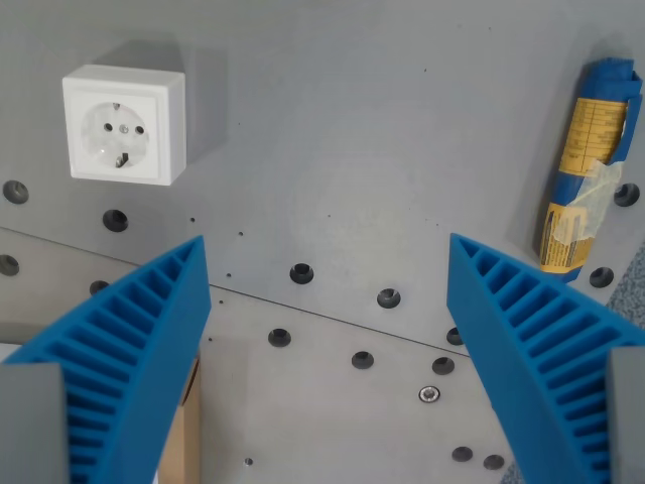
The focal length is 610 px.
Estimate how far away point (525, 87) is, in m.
0.40
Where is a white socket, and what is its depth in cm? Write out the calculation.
Position in the image: (124, 111)
Edge pixels: (67, 125), (184, 125)
Size in the image = 184 - 67 = 117 px
Physical size ≈ 7.0 cm
Distance from the camera = focal length * physical size / size in the image = 610 * 7.0 / 117 = 36.5 cm
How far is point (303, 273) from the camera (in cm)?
46.1
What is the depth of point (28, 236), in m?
0.45
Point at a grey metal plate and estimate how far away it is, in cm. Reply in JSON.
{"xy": [361, 130], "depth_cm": 41.3}
